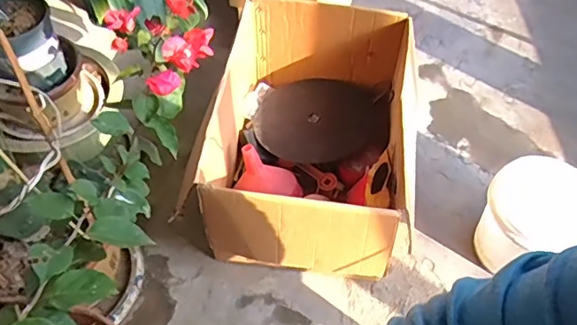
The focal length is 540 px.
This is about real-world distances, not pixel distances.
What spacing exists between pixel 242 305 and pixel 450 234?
1.541 feet

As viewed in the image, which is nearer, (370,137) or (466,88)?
(370,137)

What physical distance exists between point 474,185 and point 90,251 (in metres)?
0.892

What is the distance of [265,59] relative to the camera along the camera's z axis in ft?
4.357

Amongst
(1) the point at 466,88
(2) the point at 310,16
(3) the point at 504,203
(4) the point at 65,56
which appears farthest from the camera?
(1) the point at 466,88

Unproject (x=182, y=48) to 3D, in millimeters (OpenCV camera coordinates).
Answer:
(-151, -164, 787)

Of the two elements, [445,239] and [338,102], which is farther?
[338,102]

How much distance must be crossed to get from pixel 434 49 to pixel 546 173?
0.643 meters

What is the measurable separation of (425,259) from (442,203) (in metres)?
0.133

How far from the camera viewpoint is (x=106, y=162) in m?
0.691

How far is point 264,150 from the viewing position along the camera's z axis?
1.200 m

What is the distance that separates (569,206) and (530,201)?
0.075 meters

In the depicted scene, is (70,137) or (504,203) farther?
(70,137)

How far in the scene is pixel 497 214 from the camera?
3.185 feet

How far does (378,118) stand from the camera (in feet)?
4.125

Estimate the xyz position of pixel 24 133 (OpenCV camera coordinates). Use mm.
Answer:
(-513, -55, 1077)

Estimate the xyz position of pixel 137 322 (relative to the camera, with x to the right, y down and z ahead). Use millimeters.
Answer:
(-296, 316, 1062)

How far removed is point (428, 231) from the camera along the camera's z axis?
1.143 m

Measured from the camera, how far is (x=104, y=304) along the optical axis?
107.1 centimetres

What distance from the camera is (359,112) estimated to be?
1.260m

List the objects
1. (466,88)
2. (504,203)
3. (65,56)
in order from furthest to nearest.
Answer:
(466,88), (65,56), (504,203)

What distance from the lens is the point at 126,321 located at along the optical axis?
1066mm

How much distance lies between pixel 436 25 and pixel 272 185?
0.786 meters
